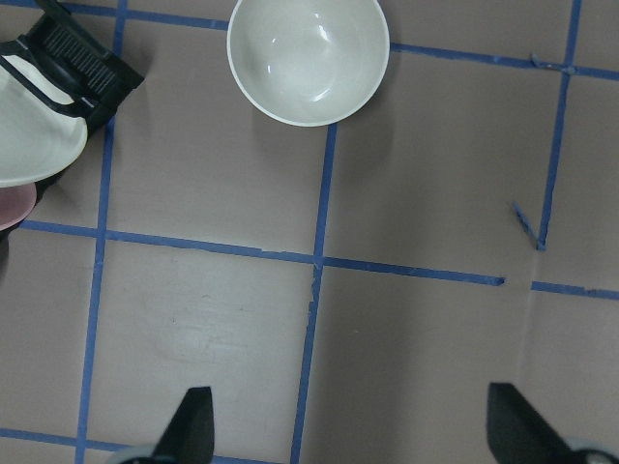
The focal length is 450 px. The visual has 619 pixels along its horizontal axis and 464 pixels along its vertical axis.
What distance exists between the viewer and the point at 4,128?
42.7 centimetres

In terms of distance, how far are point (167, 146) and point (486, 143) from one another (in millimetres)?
347

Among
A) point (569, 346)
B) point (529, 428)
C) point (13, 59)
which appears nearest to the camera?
point (529, 428)

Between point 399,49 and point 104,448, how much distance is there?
55.1 cm

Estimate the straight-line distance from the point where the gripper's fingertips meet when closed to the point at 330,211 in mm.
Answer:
343

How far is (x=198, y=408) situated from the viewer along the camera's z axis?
0.130 metres

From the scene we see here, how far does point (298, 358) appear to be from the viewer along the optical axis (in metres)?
0.502

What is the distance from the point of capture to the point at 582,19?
0.483m

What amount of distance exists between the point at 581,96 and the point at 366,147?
241 millimetres

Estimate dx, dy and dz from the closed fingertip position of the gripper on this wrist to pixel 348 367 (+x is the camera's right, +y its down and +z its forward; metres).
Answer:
(0.029, 0.093, 0.343)

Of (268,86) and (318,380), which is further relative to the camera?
(318,380)

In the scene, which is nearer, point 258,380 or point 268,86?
point 268,86

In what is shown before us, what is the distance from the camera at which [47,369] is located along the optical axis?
1.644 feet

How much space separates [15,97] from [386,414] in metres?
0.520

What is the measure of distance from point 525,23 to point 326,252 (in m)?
0.328

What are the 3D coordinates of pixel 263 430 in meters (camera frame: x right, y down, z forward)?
(-0.055, 0.223, 0.506)

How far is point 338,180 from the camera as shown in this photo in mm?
492

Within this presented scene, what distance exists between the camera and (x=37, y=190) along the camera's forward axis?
1.550 ft

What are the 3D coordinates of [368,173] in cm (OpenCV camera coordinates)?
(6.2, -6.6, 49.1)

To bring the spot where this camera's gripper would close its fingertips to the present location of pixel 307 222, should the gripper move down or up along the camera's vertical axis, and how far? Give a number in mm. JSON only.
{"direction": "up", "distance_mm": 70}

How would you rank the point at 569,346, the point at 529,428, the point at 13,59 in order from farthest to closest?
the point at 569,346 > the point at 13,59 > the point at 529,428

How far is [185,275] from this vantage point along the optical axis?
1.629 feet

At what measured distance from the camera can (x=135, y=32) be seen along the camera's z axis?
481 mm

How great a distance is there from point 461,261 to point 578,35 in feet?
0.904

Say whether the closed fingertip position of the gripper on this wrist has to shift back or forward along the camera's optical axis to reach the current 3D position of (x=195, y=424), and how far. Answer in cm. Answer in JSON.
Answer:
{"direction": "back", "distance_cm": 3.5}

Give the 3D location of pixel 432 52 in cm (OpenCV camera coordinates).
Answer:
(13.0, -19.6, 48.4)
